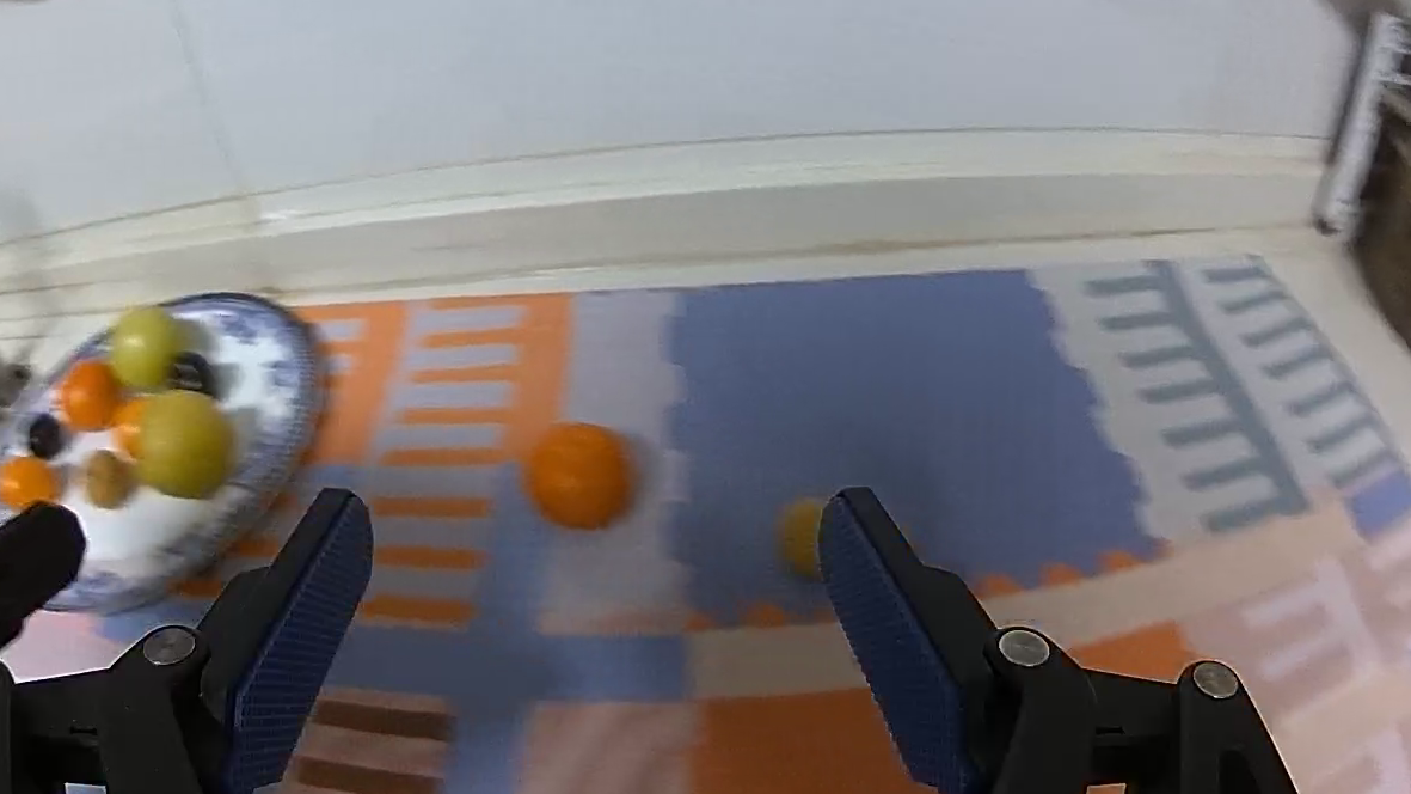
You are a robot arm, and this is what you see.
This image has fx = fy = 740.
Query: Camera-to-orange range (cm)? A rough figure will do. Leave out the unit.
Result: 25
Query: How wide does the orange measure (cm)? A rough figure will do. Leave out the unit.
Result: 4
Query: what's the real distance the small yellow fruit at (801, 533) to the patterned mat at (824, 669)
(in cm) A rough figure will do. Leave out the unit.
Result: 5
